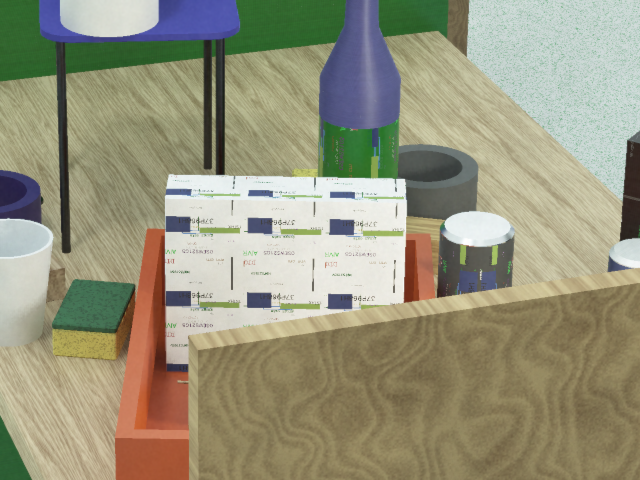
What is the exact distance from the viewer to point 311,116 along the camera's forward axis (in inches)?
110.40

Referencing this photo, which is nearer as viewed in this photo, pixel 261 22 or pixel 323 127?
pixel 323 127

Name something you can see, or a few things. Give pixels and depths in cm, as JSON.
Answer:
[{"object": "box", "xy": [277, 251], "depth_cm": 222.7}]

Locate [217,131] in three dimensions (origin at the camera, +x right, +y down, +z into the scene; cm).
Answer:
(-9.7, -10.3, 245.4)

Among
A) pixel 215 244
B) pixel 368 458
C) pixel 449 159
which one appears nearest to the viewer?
pixel 368 458

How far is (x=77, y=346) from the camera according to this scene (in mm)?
2297

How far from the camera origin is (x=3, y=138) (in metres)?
2.737

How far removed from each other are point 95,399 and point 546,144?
2.336 ft

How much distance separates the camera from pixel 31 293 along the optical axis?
2.299 m

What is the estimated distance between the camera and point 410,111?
9.257 ft

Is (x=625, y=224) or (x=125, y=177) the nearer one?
(x=625, y=224)

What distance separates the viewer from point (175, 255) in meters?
2.229

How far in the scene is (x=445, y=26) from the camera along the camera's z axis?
3.042 m

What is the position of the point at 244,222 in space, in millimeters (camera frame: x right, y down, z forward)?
(-65, -15, 2216)

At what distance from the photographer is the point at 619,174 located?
13.937ft

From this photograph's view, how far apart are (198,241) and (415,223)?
1.064 ft

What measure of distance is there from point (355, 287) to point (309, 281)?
0.040 meters

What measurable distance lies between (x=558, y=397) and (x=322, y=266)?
1.893 ft
